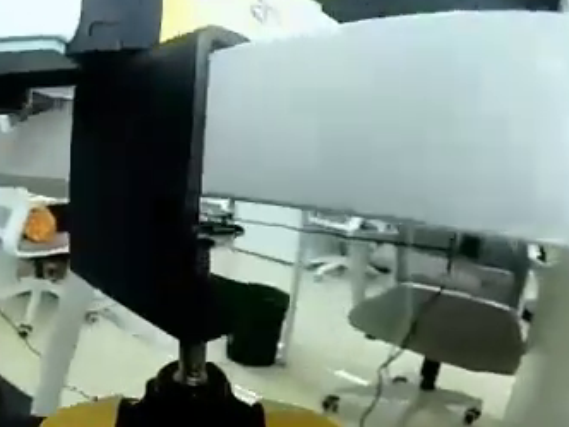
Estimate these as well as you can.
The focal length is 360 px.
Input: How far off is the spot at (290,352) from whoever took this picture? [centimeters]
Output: 158.2 cm
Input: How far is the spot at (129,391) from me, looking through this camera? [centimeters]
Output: 109.1 cm
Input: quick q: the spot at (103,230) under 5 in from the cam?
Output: Yes
